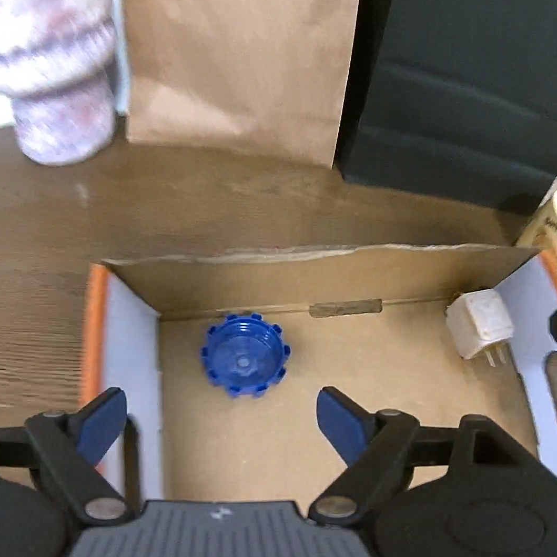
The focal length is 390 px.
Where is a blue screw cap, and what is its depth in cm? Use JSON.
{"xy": [246, 353], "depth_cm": 23.9}
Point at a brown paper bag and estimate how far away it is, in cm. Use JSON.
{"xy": [240, 37], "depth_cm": 27.7}
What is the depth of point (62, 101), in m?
0.299
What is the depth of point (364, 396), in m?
0.245
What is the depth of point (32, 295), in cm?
27.8
